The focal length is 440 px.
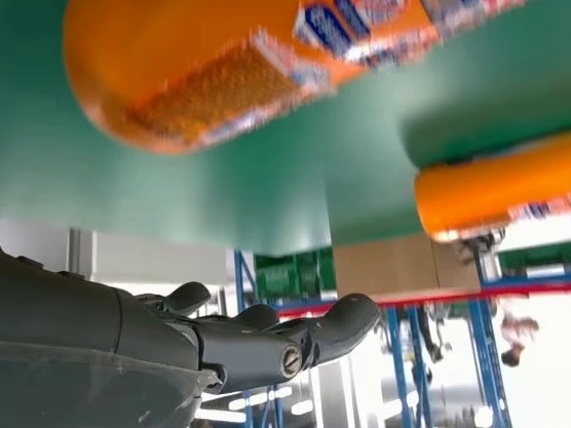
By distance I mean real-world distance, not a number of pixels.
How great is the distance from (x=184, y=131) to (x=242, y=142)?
0.645ft

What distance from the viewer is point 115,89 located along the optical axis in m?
0.152

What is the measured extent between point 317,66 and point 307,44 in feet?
0.036

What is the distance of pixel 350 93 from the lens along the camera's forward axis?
1.018ft

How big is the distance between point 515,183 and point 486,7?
0.312m

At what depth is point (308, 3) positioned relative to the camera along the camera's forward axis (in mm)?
126

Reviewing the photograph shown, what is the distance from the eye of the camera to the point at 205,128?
6.87 inches

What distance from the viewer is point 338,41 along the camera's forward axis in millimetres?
139

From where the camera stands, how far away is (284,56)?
5.59 inches

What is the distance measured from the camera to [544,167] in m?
0.398

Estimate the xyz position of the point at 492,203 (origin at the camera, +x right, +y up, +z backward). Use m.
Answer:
(0.192, 0.010, -0.424)

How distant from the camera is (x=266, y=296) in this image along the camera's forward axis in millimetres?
3011

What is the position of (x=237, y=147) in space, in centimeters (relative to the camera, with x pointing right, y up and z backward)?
(-4.1, 5.7, -37.6)

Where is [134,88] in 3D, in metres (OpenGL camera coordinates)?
(-0.053, 0.044, -0.151)

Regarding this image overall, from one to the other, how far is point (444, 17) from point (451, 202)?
0.325 metres

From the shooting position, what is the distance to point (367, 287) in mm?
847
